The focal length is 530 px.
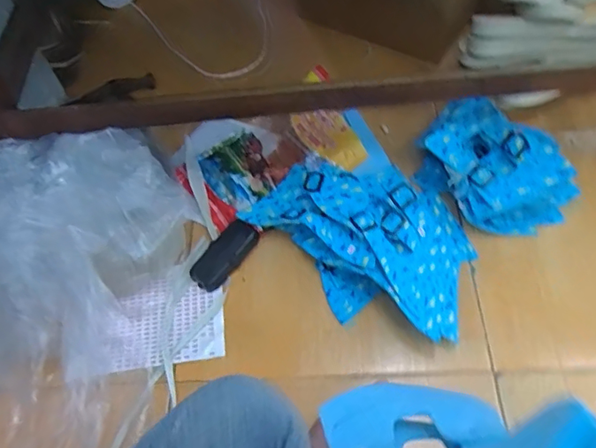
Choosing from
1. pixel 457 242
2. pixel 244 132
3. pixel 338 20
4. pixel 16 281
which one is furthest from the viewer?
pixel 338 20

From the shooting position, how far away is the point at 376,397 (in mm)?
364

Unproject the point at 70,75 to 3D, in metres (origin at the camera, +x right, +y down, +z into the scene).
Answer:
(-0.437, -0.284, 1.021)

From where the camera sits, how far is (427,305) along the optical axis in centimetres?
67.3

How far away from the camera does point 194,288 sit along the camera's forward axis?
749 millimetres

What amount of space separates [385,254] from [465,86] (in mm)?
246

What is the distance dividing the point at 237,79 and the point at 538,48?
52.9cm

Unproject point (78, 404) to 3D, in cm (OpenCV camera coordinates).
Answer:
(-27.0, 22.1, 65.3)

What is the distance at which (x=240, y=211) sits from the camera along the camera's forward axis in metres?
0.796

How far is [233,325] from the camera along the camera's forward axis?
71.6 centimetres

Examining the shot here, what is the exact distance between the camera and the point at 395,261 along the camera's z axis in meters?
0.694

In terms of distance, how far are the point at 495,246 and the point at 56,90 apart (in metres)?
0.820

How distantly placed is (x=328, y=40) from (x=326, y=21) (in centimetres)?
6.2

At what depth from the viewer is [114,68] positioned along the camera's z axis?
1.057m

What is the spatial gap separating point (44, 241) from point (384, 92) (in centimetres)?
47.0

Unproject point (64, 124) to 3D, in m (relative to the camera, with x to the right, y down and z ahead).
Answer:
(-0.318, -0.135, 0.722)

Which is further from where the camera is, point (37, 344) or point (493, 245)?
point (493, 245)

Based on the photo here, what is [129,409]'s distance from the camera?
67.5cm

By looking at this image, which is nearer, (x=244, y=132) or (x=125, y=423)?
(x=125, y=423)

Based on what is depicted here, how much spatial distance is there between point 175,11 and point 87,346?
2.657ft

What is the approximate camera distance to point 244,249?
758 mm

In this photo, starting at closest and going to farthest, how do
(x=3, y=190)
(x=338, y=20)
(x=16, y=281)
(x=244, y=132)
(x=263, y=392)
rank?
1. (x=263, y=392)
2. (x=16, y=281)
3. (x=3, y=190)
4. (x=244, y=132)
5. (x=338, y=20)

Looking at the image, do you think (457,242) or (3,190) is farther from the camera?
(457,242)
